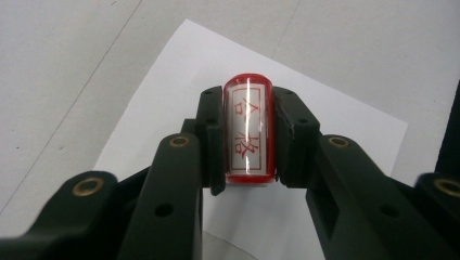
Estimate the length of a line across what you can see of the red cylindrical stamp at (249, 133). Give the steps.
True span ≈ 4.8 cm
Edge pixels: (247, 74), (251, 183)
Span in the image = √((251 − 247)² + (183 − 74)²) = 109 px
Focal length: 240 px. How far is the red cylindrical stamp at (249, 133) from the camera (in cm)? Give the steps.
Depth = focal length × true span ÷ span in the image = 240 × 4.8 ÷ 109 = 10.6 cm
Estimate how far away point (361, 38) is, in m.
0.147
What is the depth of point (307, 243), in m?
0.121
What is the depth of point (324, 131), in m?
0.134
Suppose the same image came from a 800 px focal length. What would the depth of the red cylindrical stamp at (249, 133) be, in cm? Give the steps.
Depth = focal length × true span ÷ span in the image = 800 × 4.8 ÷ 109 = 35.2 cm
